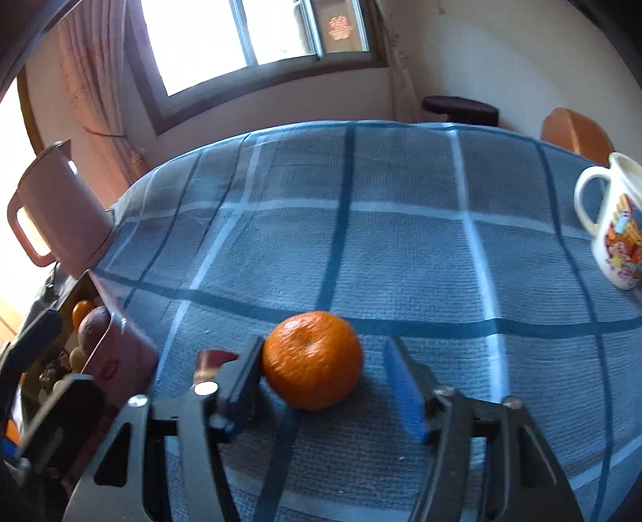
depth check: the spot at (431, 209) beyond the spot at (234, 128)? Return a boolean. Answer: false
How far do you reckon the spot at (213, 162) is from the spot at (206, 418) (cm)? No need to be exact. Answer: Roughly 29 centimeters.
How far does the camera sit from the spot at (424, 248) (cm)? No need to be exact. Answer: Depth: 16 centimeters.
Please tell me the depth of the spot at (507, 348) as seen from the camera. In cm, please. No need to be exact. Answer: 10 centimeters from the camera.
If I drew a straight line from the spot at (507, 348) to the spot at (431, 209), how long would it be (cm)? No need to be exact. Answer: Just about 12 centimeters.
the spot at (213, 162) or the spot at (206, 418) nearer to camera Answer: The spot at (206, 418) is closest.
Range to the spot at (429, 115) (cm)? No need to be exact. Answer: It's about 161 centimeters away.
